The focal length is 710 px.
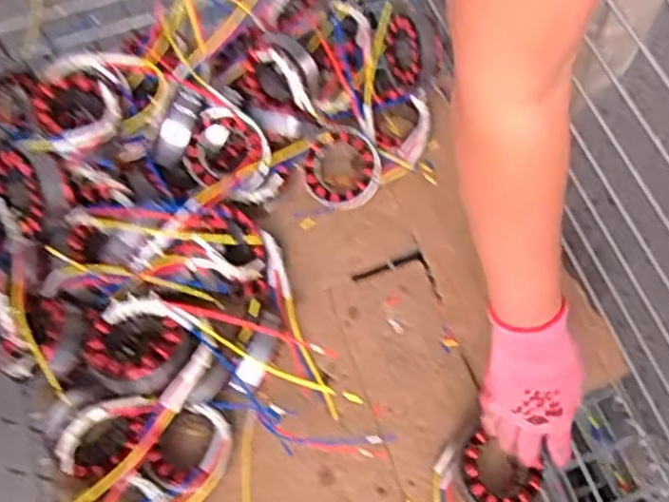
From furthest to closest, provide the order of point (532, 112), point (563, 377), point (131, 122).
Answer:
point (131, 122)
point (563, 377)
point (532, 112)

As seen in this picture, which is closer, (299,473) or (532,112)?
(532,112)

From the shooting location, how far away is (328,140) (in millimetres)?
784

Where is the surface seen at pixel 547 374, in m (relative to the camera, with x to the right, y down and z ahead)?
(0.159, 0.092, 0.518)

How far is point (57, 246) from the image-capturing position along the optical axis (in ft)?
2.348

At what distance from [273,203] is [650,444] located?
47.8 centimetres

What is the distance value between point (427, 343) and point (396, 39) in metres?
0.402

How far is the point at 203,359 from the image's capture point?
2.158 ft

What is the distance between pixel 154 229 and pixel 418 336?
298 mm

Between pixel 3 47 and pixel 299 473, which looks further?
pixel 3 47

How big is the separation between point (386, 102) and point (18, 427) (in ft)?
1.750

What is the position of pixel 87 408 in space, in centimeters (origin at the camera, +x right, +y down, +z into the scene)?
(-22.5, 14.4, 65.6)

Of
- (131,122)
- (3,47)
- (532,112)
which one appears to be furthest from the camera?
(3,47)

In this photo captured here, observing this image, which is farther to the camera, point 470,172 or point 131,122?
point 131,122

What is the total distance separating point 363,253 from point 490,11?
0.514 meters

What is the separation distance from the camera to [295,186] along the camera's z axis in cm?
83.5

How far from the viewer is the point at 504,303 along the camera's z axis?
1.562 feet

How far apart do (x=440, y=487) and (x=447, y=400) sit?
0.091 m

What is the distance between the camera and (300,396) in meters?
0.719

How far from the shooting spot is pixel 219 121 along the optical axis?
2.517 feet

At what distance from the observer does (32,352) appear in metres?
0.646

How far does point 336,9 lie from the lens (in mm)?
881

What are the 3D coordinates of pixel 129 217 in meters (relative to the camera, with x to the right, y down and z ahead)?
(-0.199, -0.033, 0.699)
